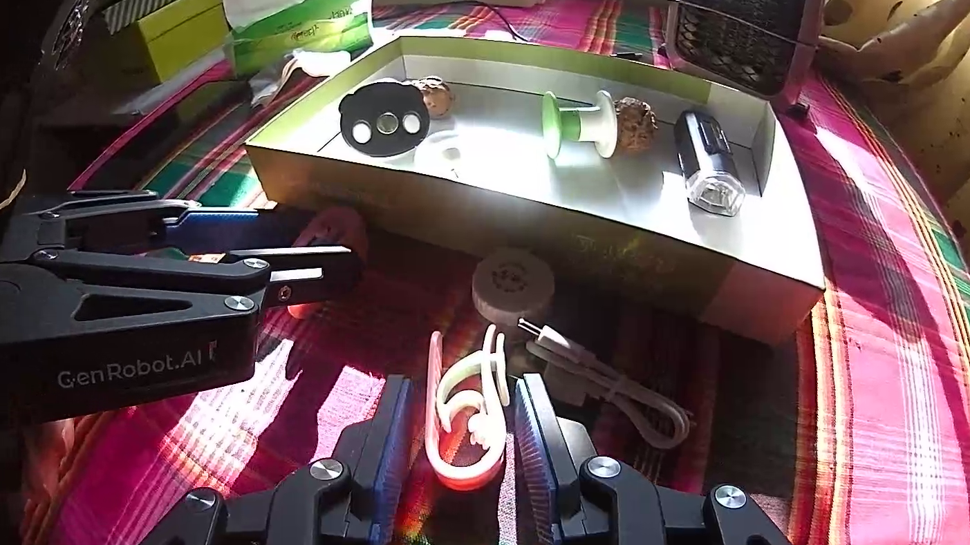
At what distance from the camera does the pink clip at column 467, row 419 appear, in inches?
Around 4.5 inches.
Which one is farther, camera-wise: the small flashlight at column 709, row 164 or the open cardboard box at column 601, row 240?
The small flashlight is more distant.
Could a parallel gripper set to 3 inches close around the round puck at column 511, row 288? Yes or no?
yes
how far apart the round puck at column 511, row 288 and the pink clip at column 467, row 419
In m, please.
The distance is about 0.043 meters.
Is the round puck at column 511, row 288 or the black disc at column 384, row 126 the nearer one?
The round puck sits closer.
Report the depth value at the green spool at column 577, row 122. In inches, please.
The green spool at column 577, row 122 sits about 7.0 inches away.
